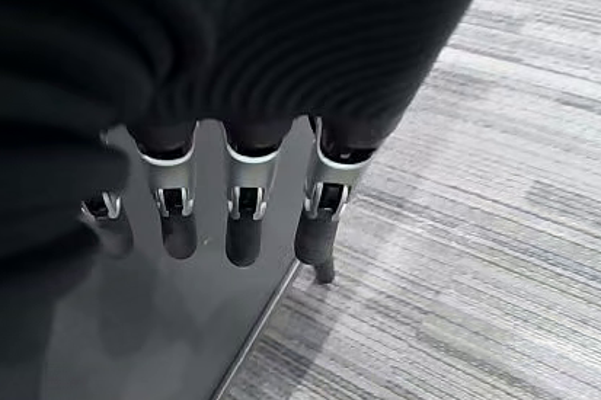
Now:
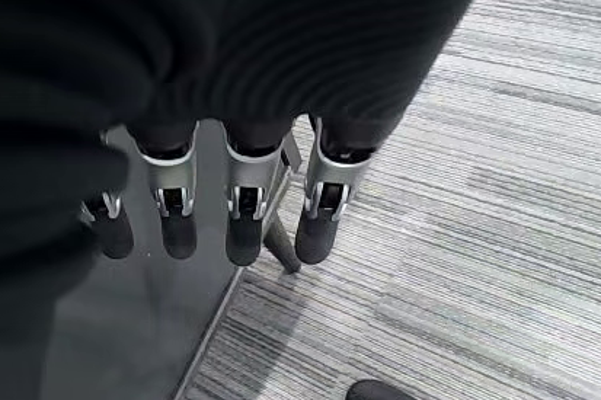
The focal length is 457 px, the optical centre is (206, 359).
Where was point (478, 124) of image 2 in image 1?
[539, 135]
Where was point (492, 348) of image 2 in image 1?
[551, 381]
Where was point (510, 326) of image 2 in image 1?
[571, 358]
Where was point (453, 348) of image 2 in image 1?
[506, 378]
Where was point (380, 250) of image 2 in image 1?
[426, 264]
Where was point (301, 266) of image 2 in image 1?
[335, 277]
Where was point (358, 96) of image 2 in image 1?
on the gripper
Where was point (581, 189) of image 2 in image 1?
out of view
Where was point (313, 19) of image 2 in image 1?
on the gripper
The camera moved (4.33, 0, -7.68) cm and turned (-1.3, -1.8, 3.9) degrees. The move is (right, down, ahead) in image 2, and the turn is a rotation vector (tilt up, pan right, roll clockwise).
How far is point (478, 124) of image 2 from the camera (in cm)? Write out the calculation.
Match in image 1: (539, 135)
Lens distortion: small
Without the rotation = (539, 135) rotated by (1.3, 1.8, -3.9) degrees = (549, 93)
Parallax in x = 549 - 478 = 71 px
Pixels from centre = 549 - 206 = 343 px
Depth = (focal length * move right - pixels from centre * move ahead) / parallax = (457 * 4.33 - 343 * (-7.68)) / 71 = (1978.81 - (-2634.24)) / 71 = 4613.05 / 71 = 65.0 cm
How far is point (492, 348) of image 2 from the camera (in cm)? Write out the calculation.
Match in image 1: (551, 381)
Lens distortion: small
Without the rotation = (551, 381) rotated by (1.3, 1.8, -3.9) degrees = (574, 346)
Parallax in x = 574 - 492 = 82 px
Pixels from centre = 574 - 206 = 368 px
Depth = (focal length * move right - pixels from centre * move ahead) / parallax = (457 * 4.33 - 368 * (-7.68)) / 82 = (1978.81 - (-2826.24)) / 82 = 4805.05 / 82 = 58.6 cm
